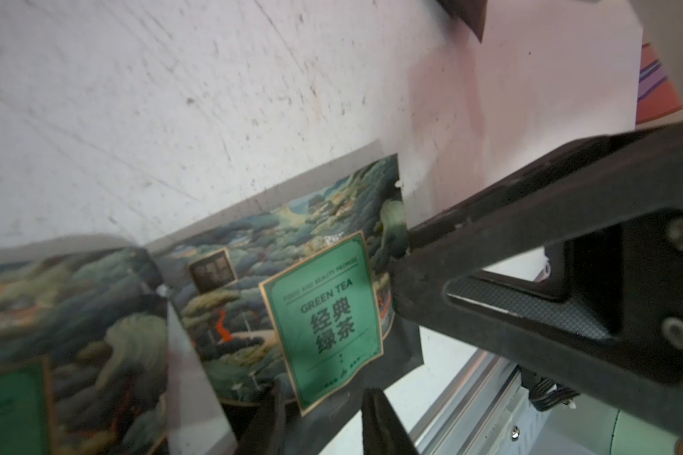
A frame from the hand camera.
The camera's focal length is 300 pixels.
Up or down in my own frame, to aim at the green label at 324,333?
up

Depth estimate for the green label at 324,333, please. In m, please. A rough figure will do.
0.10 meters

